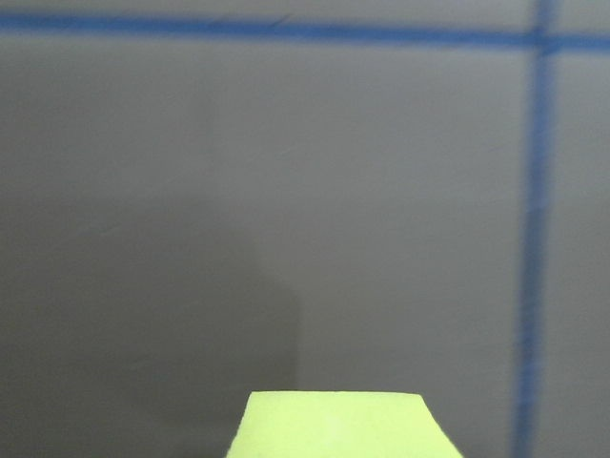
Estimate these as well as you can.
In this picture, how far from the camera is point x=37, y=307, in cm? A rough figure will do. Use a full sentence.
In camera coordinates, point x=37, y=307 has a depth of 20cm.
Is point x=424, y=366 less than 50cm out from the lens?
yes
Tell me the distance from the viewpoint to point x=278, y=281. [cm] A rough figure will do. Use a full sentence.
The camera sees point x=278, y=281 at a depth of 21cm.
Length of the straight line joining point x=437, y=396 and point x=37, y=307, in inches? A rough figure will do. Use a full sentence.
The segment joining point x=437, y=396 and point x=37, y=307 has a length of 8in.
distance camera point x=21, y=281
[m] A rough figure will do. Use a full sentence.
The estimated depth of point x=21, y=281 from the camera is 0.20m.
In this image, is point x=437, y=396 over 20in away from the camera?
no
